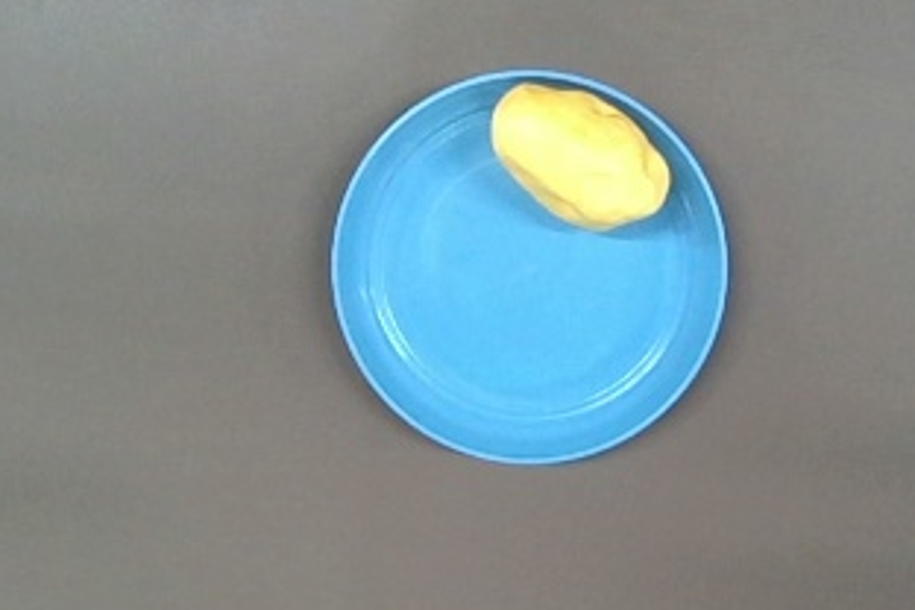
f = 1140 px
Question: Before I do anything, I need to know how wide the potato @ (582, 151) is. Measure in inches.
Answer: Best guess: 2.3 in.

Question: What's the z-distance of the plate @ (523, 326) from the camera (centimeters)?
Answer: 59.7 cm, roughly.

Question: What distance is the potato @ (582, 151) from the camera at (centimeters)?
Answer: Maybe 53.5 cm.

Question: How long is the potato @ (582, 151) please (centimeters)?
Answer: It's about 8.9 cm long.

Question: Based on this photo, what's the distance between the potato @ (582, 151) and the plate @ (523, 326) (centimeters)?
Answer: Around 10.6 cm, point to point.

